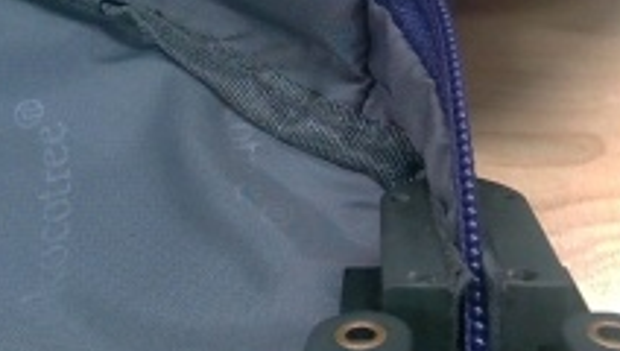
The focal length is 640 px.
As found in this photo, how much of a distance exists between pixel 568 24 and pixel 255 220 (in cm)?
8.9

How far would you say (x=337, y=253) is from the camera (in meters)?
0.099

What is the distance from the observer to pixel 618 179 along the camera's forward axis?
121 mm

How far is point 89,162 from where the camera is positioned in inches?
4.77

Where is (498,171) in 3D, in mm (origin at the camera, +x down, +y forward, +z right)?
(-1, 127, 39)

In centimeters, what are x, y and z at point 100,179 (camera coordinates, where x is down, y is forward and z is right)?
(0.1, 11.8, -3.6)

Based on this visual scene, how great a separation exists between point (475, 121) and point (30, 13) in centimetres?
10.4

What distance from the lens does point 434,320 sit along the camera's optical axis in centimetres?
7.3

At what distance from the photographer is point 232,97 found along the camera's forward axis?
0.127m

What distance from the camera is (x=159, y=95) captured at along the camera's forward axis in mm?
132

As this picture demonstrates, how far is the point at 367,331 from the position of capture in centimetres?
6.9

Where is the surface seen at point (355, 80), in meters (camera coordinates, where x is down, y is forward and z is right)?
(-0.018, 0.122, 0.009)

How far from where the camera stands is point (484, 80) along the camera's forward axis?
5.49 inches

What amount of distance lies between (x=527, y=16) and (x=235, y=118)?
2.91 inches

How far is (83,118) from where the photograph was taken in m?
0.130

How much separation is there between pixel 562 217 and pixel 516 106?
28 mm

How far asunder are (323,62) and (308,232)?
0.038 metres
